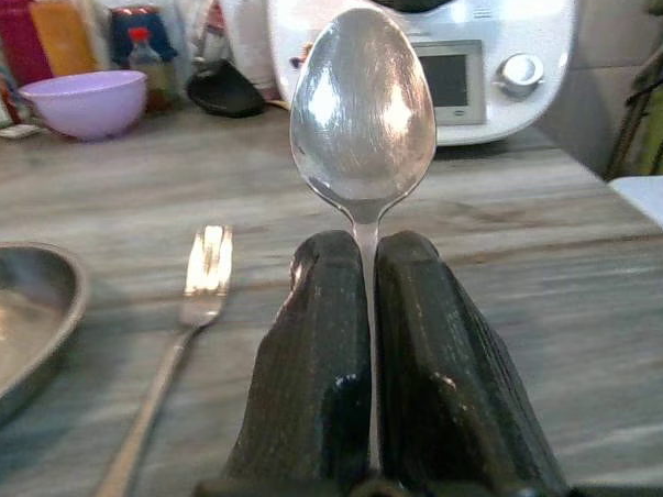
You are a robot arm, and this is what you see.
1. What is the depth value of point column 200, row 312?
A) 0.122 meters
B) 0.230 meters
B) 0.230 meters
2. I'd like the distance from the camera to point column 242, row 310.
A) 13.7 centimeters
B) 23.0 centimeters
B) 23.0 centimeters
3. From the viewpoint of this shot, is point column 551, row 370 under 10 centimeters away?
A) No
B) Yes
A) No
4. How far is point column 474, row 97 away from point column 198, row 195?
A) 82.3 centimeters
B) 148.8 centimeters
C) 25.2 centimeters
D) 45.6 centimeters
C) 25.2 centimeters
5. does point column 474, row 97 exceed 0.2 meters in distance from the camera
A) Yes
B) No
A) Yes
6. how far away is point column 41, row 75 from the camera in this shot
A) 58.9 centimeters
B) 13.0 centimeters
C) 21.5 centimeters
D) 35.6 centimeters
A) 58.9 centimeters
